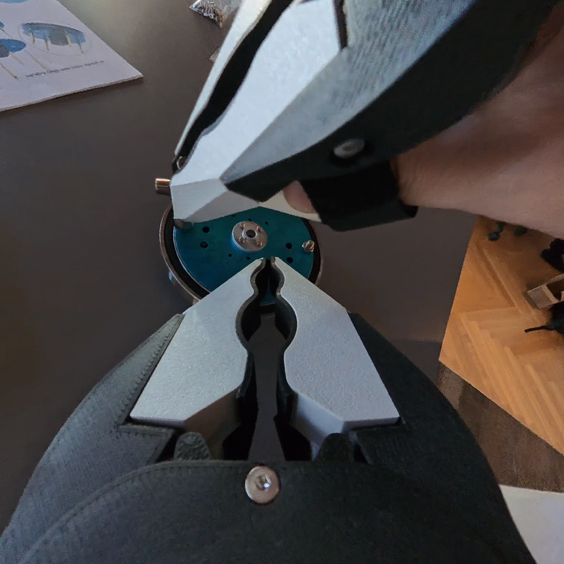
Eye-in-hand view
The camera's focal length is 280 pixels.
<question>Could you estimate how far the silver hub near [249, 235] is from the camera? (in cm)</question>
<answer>I'd estimate 15.9 centimeters.</answer>
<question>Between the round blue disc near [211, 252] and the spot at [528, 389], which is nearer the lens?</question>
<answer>It's the round blue disc near [211, 252].</answer>
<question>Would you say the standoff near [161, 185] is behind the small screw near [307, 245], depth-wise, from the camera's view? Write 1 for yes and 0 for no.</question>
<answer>0</answer>
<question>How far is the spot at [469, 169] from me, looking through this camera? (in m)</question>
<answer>Maybe 0.066 meters.</answer>
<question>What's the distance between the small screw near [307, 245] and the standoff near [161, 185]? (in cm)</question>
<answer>They're about 8.4 centimeters apart.</answer>
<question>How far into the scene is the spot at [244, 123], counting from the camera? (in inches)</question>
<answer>2.8 inches, roughly.</answer>
